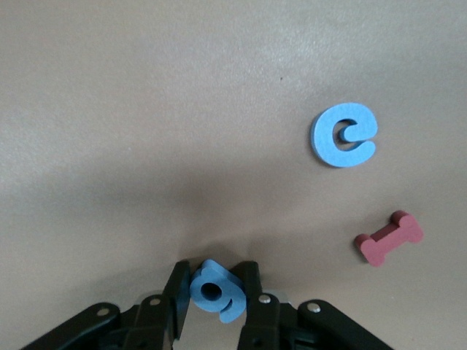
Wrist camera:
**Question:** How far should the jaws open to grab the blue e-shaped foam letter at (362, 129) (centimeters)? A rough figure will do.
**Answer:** It measures about 3cm.

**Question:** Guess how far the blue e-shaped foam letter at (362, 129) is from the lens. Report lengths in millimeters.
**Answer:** I'd say 137mm.

